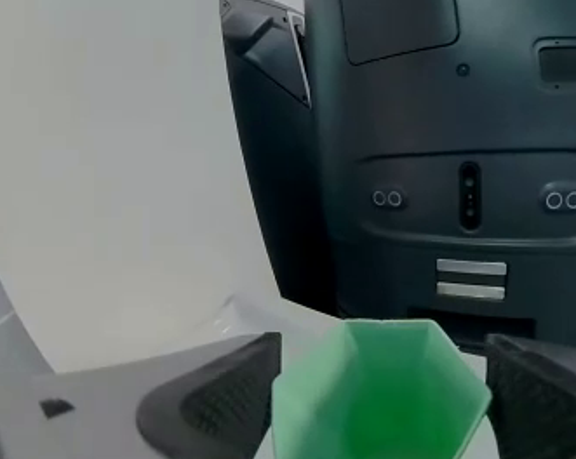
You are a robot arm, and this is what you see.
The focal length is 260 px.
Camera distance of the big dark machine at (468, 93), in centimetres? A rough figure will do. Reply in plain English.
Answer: Looking through the camera, the big dark machine at (468, 93) is about 22cm away.
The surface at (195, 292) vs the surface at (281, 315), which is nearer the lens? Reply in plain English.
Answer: Between the surface at (281, 315) and the surface at (195, 292), the nearer to the camera turns out to be the surface at (281, 315).
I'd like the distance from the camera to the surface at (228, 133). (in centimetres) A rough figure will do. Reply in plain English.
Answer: The surface at (228, 133) has a depth from the camera of 27cm.
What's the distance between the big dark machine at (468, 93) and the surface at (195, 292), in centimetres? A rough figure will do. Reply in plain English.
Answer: The distance from the big dark machine at (468, 93) to the surface at (195, 292) is 36cm.
